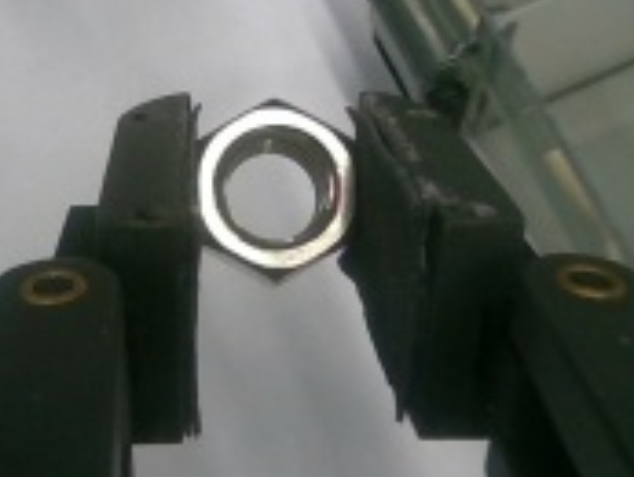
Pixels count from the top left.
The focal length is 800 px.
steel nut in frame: Yes
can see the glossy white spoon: No
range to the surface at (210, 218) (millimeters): 88
